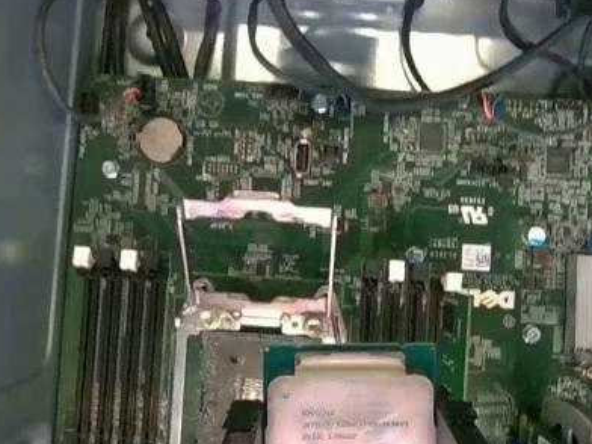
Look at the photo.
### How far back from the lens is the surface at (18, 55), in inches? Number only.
9

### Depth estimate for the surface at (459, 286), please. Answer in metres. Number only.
0.25

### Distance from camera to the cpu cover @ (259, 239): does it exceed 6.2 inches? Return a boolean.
True

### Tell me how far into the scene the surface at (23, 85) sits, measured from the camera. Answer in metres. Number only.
0.23

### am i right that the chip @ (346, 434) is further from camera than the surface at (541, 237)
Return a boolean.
False

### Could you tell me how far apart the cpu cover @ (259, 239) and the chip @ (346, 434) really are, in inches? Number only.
5

